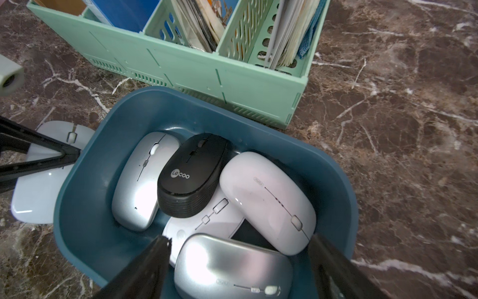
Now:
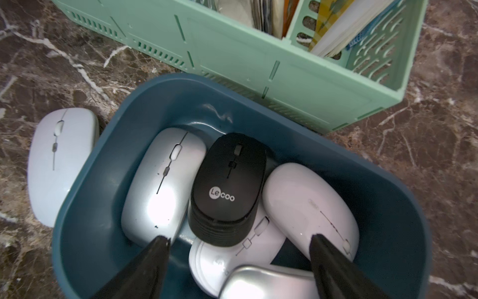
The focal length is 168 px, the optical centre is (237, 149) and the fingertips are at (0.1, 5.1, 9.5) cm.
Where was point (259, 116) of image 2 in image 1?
[219, 117]
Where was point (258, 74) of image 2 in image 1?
[212, 82]
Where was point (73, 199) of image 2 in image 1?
[68, 183]
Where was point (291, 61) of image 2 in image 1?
[224, 67]
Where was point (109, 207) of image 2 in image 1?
[103, 195]
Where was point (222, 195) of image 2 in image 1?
[180, 174]
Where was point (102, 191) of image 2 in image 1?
[95, 180]
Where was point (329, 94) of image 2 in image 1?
[262, 89]
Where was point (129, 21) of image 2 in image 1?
[125, 58]
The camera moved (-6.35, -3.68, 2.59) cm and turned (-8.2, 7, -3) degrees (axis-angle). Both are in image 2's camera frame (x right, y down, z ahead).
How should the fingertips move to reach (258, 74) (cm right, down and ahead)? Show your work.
Match in image 1: (212, 82)
Lens distortion: small
Corrected for the turn = (212, 82) rotated by (8.2, -7, 3) degrees = (192, 48)
Parallax in x = 192 - 258 = -66 px
Pixels from centre = 192 - 237 = -45 px
Depth = (focal length · move right - pixels from centre · move ahead) / parallax = (168 · (-6.35) - (-45) · 2.59) / (-66) = (-1066.8 - (-116.55)) / (-66) = -950.25 / (-66) = 14.4 cm
Right of the camera ≈ 1.8 cm
Down from the camera ≈ -6.1 cm
From the fingertips = (right, down, depth) - fingertips = (1.8, -6.1, 14.4) - (0.1, 5.1, 9.5) = (1.7, -11.2, 4.9) cm
Would the fingertips close on that exact spot? no
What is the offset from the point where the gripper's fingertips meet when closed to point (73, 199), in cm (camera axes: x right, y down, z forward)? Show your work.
Match in image 1: (68, 183)
Lens distortion: small
Corrected for the turn = (68, 183) rotated by (8.2, -7, 3) degrees = (23, 151)
Parallax in x = 23 - 73 = -50 px
Pixels from centre = 23 - 237 = -214 px
Depth = (focal length · move right - pixels from centre · move ahead) / parallax = (168 · (-6.35) - (-214) · 2.59) / (-50) = (-1066.8 - (-554.26)) / (-50) = -512.54 / (-50) = 10.3 cm
Right of the camera ≈ -10.1 cm
Down from the camera ≈ 2.9 cm
From the fingertips = (right, down, depth) - fingertips = (-10.1, 2.9, 10.3) - (0.1, 5.1, 9.5) = (-10.2, -2.2, 0.8) cm
Would the fingertips close on that exact spot? no
